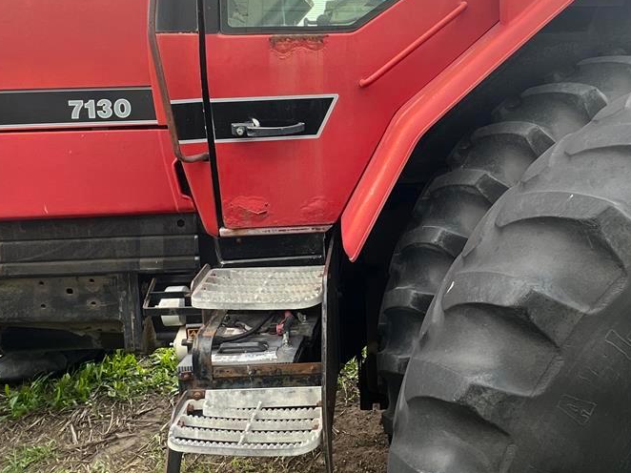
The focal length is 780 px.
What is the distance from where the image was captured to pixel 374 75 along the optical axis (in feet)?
5.53

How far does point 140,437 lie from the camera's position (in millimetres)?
2941

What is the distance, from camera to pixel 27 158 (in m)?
2.17

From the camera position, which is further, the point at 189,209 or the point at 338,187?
the point at 189,209

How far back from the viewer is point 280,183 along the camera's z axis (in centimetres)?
181

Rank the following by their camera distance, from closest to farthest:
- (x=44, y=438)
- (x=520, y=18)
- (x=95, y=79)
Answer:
(x=520, y=18) → (x=95, y=79) → (x=44, y=438)

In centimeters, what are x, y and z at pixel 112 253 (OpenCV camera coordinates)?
(-54, 3, 227)

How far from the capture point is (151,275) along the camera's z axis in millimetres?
2319

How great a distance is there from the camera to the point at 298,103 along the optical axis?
1718mm

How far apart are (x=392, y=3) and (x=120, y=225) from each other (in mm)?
1022

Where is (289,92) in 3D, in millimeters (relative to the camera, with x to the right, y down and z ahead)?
(-55, -319, 1710)

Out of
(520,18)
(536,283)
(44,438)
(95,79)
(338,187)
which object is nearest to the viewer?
(536,283)

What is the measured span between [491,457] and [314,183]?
886mm

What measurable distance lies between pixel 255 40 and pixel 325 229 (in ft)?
1.52

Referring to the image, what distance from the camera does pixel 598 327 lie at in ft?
3.24

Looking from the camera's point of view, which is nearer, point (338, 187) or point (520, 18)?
point (520, 18)

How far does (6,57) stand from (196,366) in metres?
1.00

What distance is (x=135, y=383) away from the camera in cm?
330

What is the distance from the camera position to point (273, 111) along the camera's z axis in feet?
5.67

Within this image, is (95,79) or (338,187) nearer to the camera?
(338,187)

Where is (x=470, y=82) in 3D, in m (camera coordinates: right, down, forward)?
(0.30, -0.30, 1.48)

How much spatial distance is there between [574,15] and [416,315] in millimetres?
749

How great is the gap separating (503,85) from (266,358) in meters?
0.77
